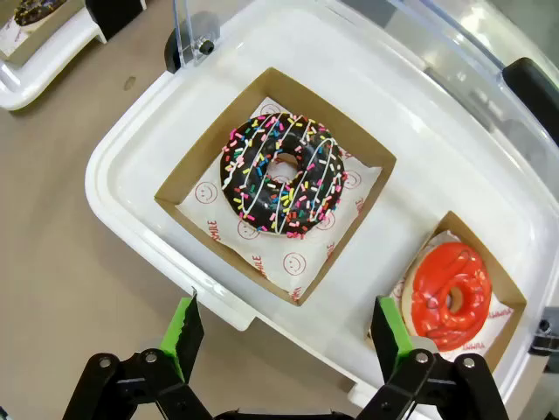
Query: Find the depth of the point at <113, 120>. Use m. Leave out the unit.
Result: 0.251
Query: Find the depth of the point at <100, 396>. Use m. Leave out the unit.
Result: 0.070
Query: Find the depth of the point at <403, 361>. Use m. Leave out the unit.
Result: 0.089
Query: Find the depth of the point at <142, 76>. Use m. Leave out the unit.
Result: 0.261
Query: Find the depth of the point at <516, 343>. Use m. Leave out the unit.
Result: 0.244
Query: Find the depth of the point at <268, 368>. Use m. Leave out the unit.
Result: 0.237
